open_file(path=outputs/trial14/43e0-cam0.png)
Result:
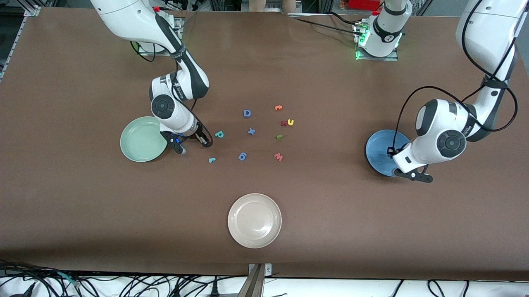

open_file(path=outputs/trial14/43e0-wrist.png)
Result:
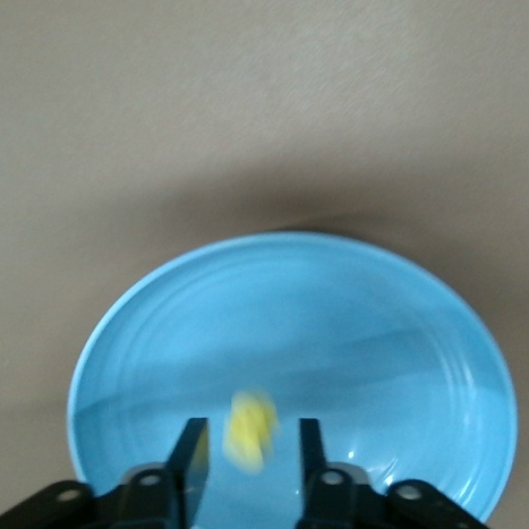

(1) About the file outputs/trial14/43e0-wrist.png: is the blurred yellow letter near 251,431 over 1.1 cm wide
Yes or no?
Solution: yes
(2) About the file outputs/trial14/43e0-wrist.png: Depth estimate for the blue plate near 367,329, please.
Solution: 19.4 cm
